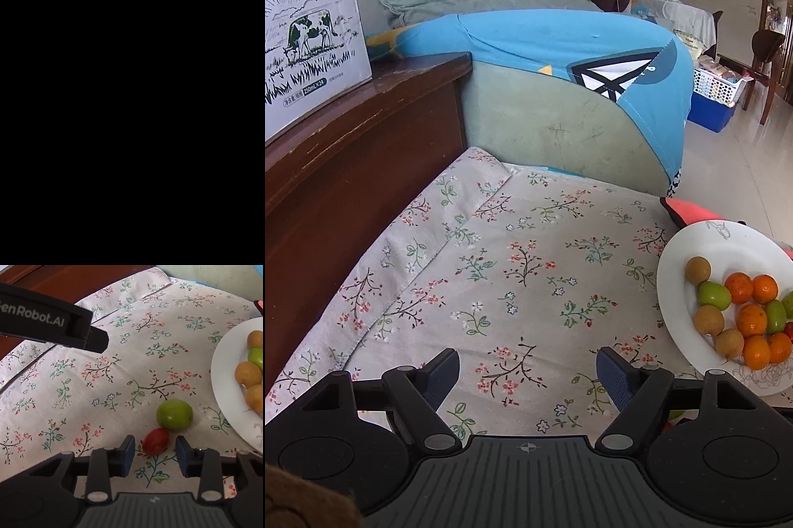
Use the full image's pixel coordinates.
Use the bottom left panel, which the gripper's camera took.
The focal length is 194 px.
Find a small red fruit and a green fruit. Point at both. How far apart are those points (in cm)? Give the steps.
Small red fruit: pixel (156, 441), depth ≈ 16.2 cm
Green fruit: pixel (174, 414), depth ≈ 16.5 cm
Offset across the image ≈ 2.8 cm
Depth offset = 16.5 - 16.2 = 0.3 cm
Distance = sqrt(offset across the image^2 + depth offset^2) = sqrt(2.8^2 + 0.3^2) = 2.8 cm
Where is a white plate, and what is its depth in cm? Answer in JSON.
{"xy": [224, 402], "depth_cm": 18.0}
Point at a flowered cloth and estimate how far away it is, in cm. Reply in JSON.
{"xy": [105, 376], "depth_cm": 23.9}
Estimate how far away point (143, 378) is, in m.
0.224
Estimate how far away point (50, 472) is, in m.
0.072
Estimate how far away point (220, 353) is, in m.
0.213
